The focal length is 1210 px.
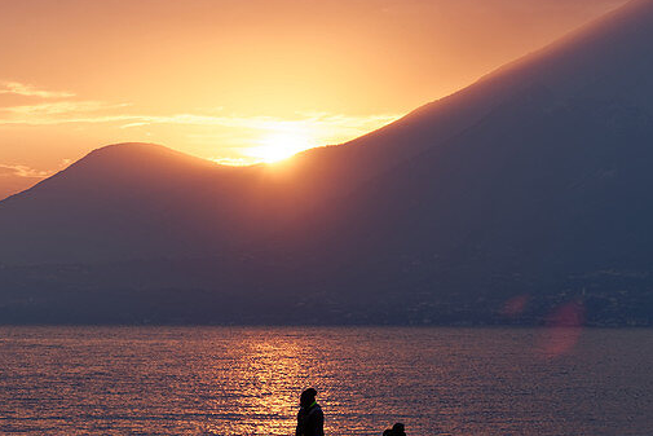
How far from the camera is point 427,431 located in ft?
249

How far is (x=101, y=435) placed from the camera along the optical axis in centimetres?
7227

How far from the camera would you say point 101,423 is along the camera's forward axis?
80.3 meters

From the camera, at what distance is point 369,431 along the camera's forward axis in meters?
77.0

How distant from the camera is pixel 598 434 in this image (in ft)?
239
